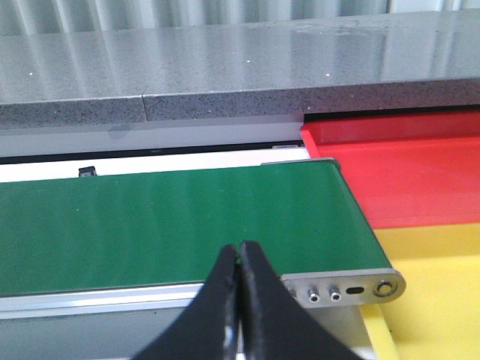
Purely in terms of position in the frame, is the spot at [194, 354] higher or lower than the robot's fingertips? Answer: lower
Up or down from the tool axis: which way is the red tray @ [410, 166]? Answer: down
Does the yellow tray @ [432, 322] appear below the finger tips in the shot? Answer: yes
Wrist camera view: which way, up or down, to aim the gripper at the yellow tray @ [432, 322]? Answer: down
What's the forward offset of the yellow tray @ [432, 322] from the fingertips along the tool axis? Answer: around 12.5 centimetres
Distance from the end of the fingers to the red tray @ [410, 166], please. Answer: around 42.8 centimetres
